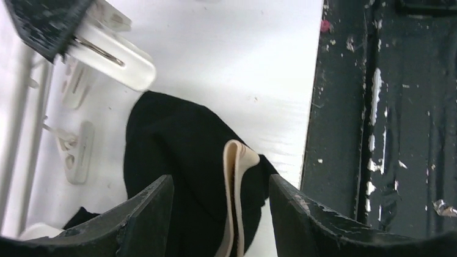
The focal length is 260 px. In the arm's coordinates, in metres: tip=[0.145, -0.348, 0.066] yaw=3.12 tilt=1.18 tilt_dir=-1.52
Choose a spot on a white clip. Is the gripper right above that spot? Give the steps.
White clip: pixel (74, 145)
Spot straight below the gripper: (226, 185)
Offset right in the picture ≈ -0.141 m
Offset up in the picture ≈ 0.045 m
Picture right, in the arm's axes = (cos(yaw), sin(yaw)) = (cos(3.12), sin(3.12)) = (-1.000, 0.022)
Picture up, in the arm's axes = (-sin(yaw), cos(yaw)) = (-0.022, -1.000)
Move = offset right * picture right + offset up * picture up = -0.141 * (-1.000, 0.022) + 0.045 * (-0.022, -1.000) = (0.140, -0.048) m
New position = tip + move = (0.145, -0.348) + (0.140, -0.048) = (0.285, -0.396) m
Length of the move = sqrt(0.140^2 + (-0.048)^2) = 0.148 m
Lined up (within 0.02 m)? 0.148 >= 0.02, so no
